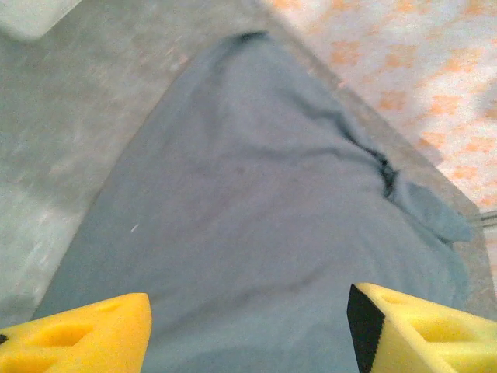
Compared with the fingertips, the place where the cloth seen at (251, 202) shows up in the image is higher.
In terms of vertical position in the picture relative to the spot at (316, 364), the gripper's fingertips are further up.
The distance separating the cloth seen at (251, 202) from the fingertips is 0.260 m.
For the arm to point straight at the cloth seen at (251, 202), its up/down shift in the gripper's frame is 0.098 m down.
